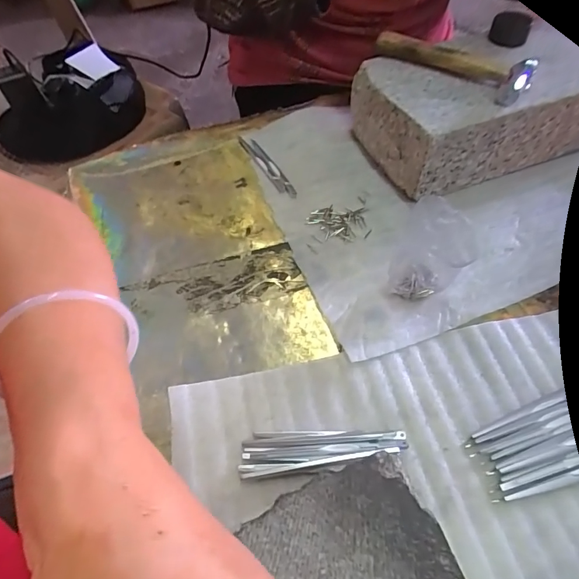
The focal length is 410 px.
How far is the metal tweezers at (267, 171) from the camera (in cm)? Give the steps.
Edge pixels: (240, 136), (290, 197)
Real span across the line of sight: about 8.5 cm
Span in the image = sqrt((290 - 240)^2 + (197 - 136)^2) = 79 px
Depth = focal length * real span / span in the image = 410 * 8.5 / 79 = 44.1 cm
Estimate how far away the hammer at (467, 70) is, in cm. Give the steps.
Edge pixels: (375, 53), (532, 83)
Real span across the line of sight: about 15.0 cm
Span in the image = sqrt((532 - 375)^2 + (83 - 53)^2) = 160 px
Depth = focal length * real span / span in the image = 410 * 15.0 / 160 = 38.4 cm
